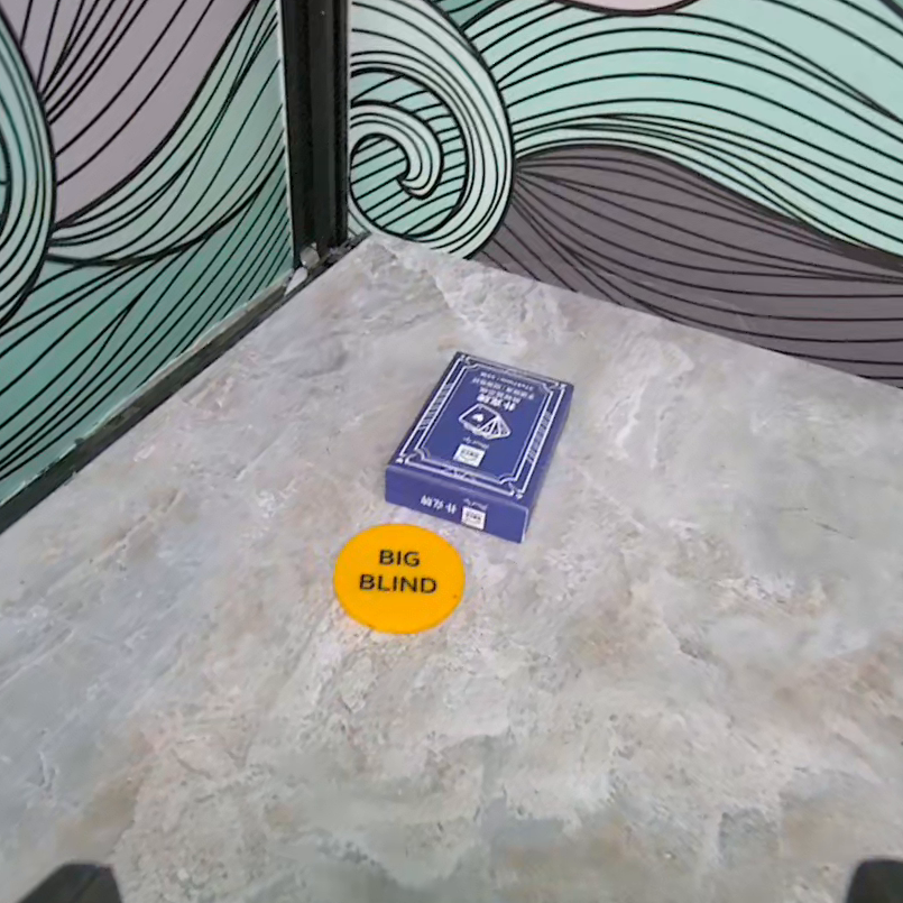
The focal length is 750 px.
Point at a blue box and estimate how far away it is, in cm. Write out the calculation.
Location: (468, 466)
Opposite edges: (415, 422), (547, 464)
Size in pixels = sqrt((547 - 415)^2 + (464 - 422)^2) = 139 px
Real size: about 5.7 cm
Depth = focal length * real size / size in pixels = 750 * 5.7 / 139 = 30.8 cm
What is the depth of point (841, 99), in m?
0.399
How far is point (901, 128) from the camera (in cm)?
39.7
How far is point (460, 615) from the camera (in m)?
0.271
